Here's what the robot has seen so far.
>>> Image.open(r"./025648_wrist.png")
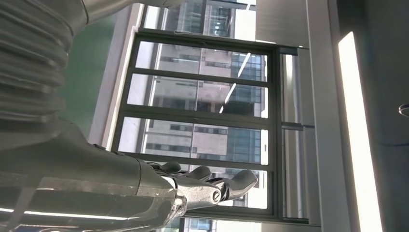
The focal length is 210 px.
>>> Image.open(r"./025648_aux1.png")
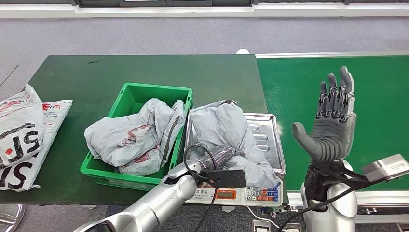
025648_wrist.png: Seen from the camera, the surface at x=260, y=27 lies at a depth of 11.0 feet.
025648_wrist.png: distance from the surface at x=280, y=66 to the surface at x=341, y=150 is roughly 4.9 feet
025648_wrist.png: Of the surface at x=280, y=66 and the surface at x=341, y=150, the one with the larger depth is the surface at x=280, y=66.
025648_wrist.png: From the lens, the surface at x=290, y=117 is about 9.7 feet away.
